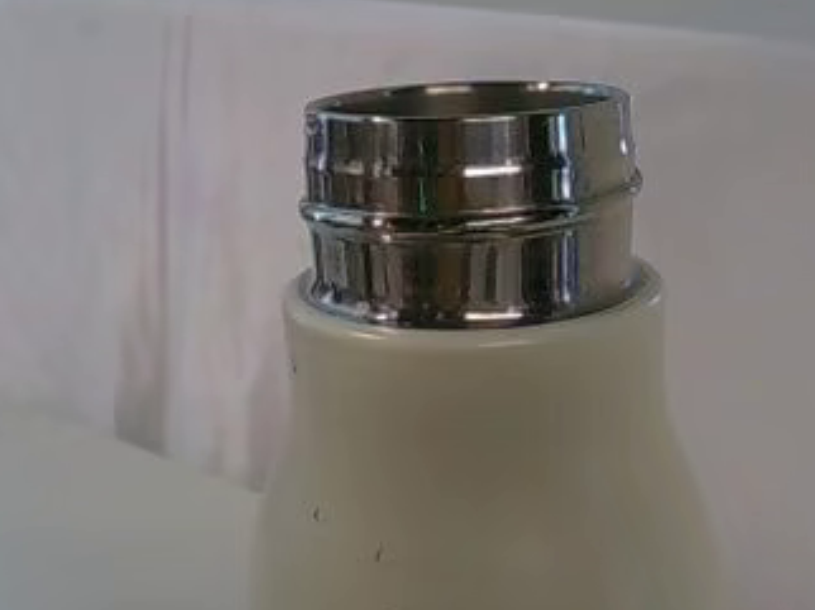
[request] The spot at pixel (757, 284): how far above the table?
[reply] 7.6 inches
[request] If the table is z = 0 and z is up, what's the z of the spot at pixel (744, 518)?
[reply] 2.6 inches
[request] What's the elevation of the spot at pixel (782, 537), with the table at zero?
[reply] 2.5 inches
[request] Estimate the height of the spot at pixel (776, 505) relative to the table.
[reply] 3.1 inches
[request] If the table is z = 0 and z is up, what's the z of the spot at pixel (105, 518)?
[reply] 0.0 inches
